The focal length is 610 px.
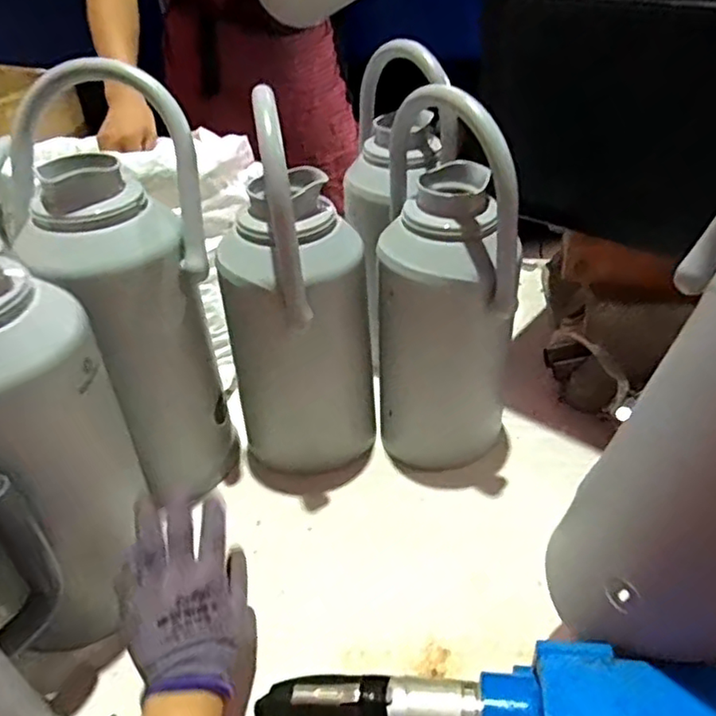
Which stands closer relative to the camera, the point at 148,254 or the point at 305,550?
the point at 148,254

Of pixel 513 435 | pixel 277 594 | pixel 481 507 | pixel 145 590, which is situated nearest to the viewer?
pixel 145 590

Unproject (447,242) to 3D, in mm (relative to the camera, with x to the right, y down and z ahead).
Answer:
(92, -117, 613)

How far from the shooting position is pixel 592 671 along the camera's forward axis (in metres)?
0.390

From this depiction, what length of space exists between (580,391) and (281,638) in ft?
1.629

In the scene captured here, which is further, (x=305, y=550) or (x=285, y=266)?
(x=305, y=550)

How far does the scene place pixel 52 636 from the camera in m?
0.610

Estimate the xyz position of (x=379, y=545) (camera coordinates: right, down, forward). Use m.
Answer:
(0.026, 0.209, 0.679)

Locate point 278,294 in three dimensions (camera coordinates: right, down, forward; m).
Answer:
(-0.078, -0.062, 0.612)

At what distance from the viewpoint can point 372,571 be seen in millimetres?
657

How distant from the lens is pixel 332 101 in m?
1.364

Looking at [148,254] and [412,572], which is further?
[412,572]

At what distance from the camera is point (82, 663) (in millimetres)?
610

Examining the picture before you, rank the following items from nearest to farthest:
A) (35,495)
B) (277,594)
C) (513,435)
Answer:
1. (35,495)
2. (277,594)
3. (513,435)

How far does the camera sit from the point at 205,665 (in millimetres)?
490

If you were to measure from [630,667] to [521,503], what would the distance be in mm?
335

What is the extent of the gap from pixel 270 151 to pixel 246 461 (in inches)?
16.45

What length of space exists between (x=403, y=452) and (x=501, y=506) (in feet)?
0.500

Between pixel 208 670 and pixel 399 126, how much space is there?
54.1 cm

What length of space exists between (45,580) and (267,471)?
0.308 metres

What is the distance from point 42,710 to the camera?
20.57 inches

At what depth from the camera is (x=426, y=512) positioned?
702 millimetres

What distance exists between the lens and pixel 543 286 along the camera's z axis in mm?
1101
